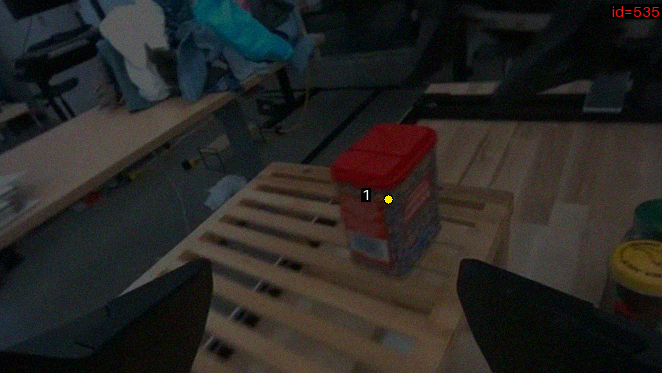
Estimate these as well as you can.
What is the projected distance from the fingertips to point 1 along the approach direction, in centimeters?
About 10.8 centimetres.
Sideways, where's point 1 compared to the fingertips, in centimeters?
Right by 4.0 centimetres.
